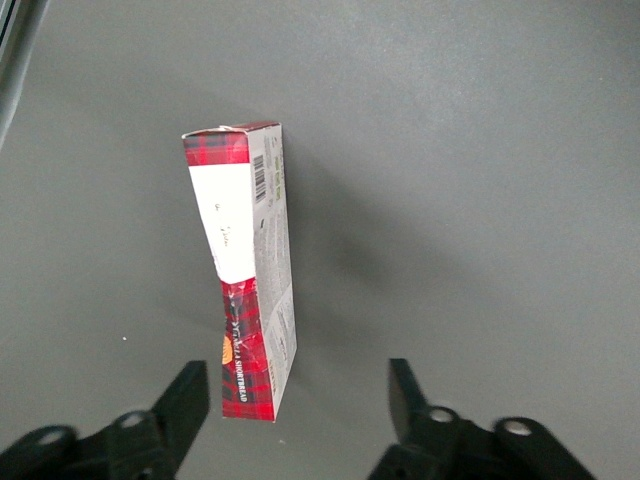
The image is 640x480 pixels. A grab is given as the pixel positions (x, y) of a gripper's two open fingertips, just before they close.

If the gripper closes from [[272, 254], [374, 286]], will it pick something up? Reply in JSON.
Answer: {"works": false, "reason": "finger_hits_object"}

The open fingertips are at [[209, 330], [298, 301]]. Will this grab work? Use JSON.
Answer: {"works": true}

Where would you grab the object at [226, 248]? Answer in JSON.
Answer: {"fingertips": [[204, 271], [302, 299]]}

